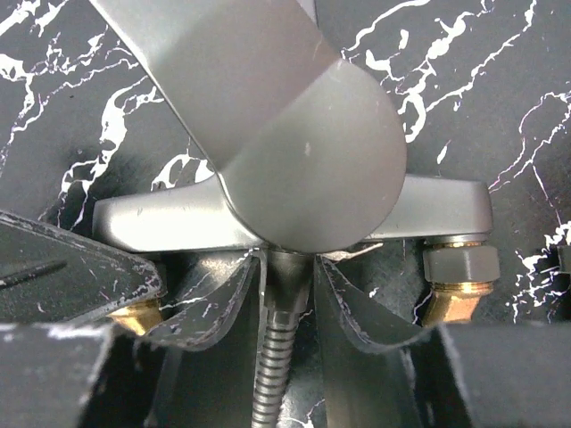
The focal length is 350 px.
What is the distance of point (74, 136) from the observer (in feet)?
0.65

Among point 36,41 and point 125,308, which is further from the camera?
point 36,41

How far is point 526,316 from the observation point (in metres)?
0.16

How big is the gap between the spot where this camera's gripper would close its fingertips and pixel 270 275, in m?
0.008

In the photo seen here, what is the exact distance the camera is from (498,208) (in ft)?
0.57

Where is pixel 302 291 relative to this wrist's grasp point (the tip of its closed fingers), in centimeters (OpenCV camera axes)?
(0.8, 1.2, 0.0)

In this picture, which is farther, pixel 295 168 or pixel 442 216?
pixel 442 216

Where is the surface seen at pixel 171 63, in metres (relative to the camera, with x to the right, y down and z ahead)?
(-0.024, -0.032, 0.071)

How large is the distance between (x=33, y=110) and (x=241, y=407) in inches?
8.14

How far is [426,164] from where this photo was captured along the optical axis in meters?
0.18

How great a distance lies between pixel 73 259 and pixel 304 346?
107 millimetres

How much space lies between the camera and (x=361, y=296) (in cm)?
9.8

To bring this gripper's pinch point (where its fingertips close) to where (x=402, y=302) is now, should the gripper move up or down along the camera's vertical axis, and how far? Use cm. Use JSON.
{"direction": "down", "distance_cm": 2.2}

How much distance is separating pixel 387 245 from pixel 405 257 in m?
0.01

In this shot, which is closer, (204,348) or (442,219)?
(204,348)

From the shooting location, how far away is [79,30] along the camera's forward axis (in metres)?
0.21

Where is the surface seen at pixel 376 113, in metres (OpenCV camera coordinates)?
(0.022, -0.026, 0.087)

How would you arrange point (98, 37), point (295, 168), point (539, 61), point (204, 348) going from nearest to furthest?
1. point (204, 348)
2. point (295, 168)
3. point (539, 61)
4. point (98, 37)

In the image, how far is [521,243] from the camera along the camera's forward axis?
0.555 feet

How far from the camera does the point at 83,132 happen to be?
197mm

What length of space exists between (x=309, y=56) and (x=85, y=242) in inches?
4.15

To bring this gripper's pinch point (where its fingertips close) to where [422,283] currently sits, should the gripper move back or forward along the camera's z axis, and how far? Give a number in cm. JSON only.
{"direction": "forward", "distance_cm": 2.1}

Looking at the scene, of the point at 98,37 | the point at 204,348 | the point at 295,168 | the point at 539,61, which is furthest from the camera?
the point at 98,37

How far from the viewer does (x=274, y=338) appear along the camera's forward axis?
0.15 m

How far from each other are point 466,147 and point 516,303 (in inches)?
3.16

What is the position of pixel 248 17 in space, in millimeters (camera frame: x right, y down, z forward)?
(-9, -43, 75)

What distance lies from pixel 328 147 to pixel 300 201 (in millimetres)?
15
